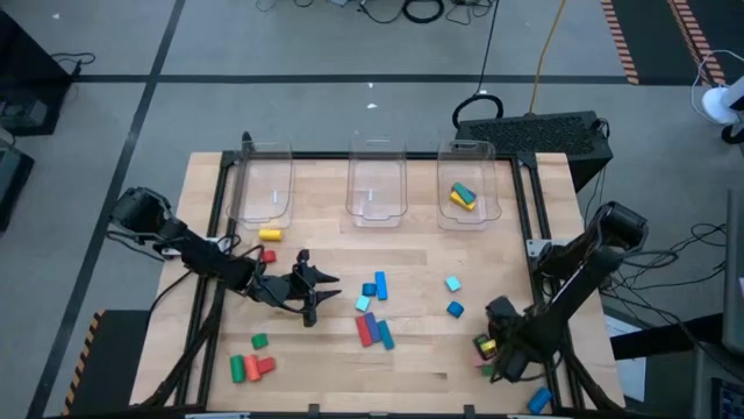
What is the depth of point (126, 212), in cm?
67.3
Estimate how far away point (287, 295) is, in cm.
84.3
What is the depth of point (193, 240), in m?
0.725
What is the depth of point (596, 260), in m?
0.639
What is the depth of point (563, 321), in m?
0.678
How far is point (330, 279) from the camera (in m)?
0.922
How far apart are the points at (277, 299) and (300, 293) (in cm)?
8.3
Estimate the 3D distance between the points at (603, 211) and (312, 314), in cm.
62.6
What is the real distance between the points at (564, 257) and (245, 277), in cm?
72.7
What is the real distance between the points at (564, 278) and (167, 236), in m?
0.879
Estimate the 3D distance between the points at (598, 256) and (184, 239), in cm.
75.4
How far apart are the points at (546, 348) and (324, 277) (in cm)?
50.4
